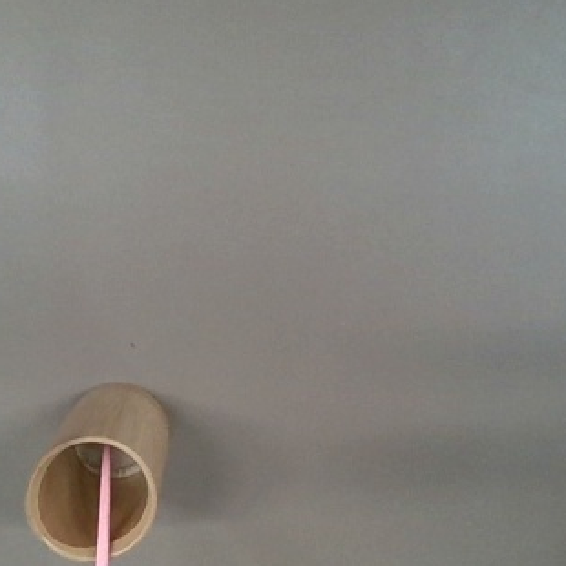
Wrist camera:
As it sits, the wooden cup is 12 cm tall.
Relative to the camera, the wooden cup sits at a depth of 48 cm.
